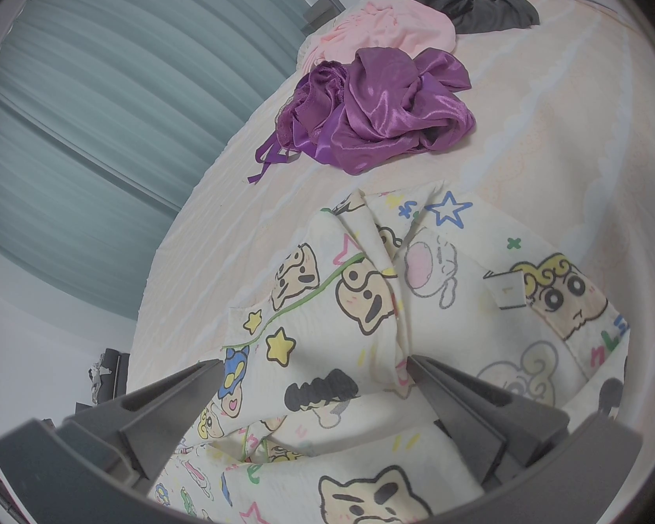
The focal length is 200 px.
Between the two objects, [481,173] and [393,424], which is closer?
[393,424]

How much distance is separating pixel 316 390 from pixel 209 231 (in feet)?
1.30

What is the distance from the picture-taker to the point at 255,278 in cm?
19.8

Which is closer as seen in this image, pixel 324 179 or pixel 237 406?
pixel 237 406

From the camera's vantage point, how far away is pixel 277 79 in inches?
39.70

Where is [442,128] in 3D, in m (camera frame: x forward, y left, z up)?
(0.114, -0.081, 0.090)

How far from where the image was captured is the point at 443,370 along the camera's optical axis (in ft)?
0.23

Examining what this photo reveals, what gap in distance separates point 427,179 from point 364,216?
2.31 inches

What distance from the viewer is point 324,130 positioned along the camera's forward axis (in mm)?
183

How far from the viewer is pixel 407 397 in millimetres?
86

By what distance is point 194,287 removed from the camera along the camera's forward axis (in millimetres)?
310

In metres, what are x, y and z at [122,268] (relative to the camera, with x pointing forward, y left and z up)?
(1.304, 1.842, -0.067)

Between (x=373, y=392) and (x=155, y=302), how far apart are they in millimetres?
725

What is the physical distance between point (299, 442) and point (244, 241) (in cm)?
22.2

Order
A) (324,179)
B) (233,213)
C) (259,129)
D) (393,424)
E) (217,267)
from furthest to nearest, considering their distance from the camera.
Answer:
(259,129) → (233,213) → (217,267) → (324,179) → (393,424)

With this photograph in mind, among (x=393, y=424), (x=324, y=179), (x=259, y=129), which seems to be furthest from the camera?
(x=259, y=129)

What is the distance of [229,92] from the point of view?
94.7 cm

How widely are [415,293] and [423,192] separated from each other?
56 mm

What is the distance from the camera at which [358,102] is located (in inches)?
5.93

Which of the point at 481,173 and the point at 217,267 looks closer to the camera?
the point at 481,173

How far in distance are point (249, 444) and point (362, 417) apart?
9.1 cm

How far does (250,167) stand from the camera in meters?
0.39

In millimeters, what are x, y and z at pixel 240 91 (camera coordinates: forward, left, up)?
(968, 525, 1079)
